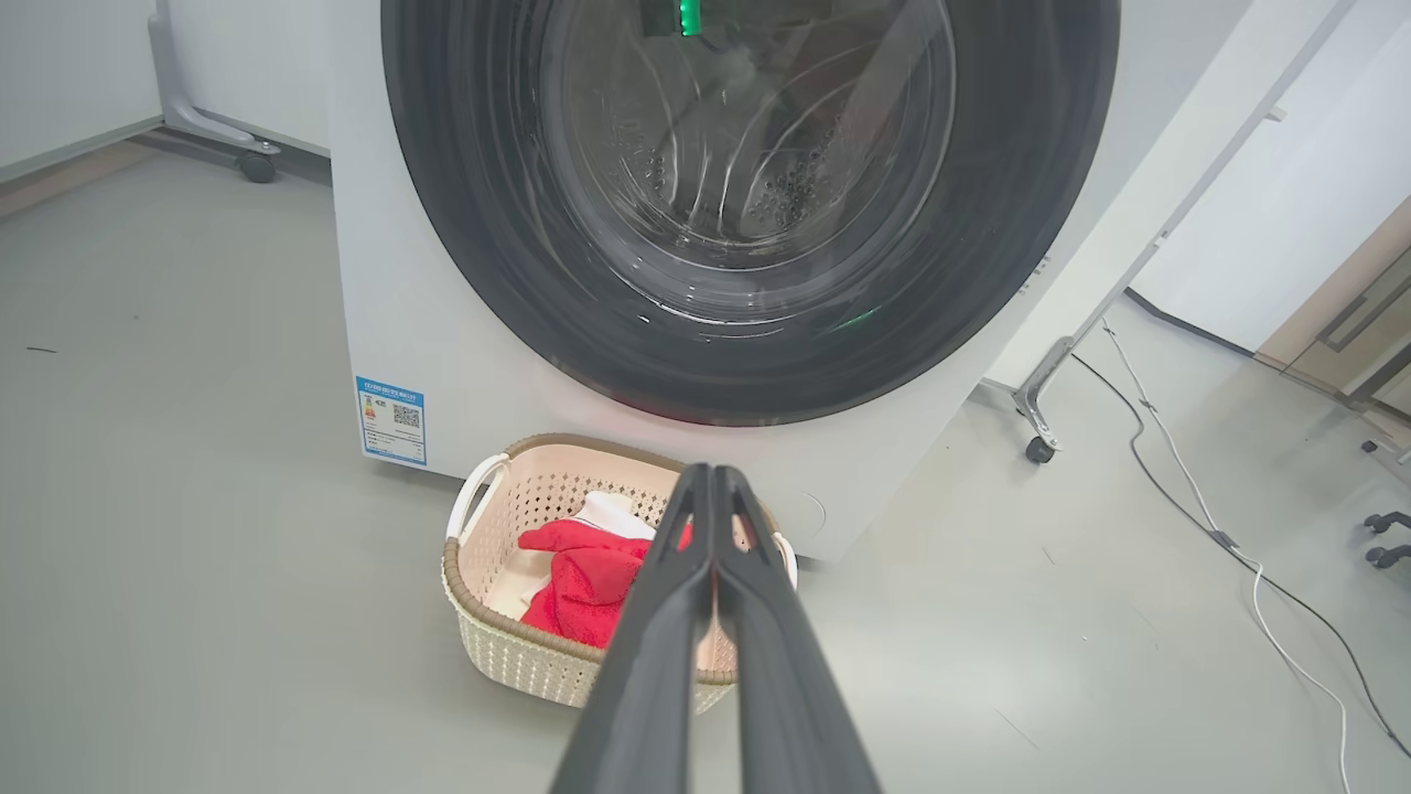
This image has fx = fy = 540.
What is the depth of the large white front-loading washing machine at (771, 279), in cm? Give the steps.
Actual size ~ 54.2 cm
Edge pixels: (343, 279), (1029, 279)
Apparent size = 1029 - 343 = 686 px
Depth = focal length * actual size / apparent size = 540 * 54.2 / 686 = 42.7 cm
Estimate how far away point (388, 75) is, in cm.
33.4
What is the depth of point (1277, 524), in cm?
135.6
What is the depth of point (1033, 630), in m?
0.756
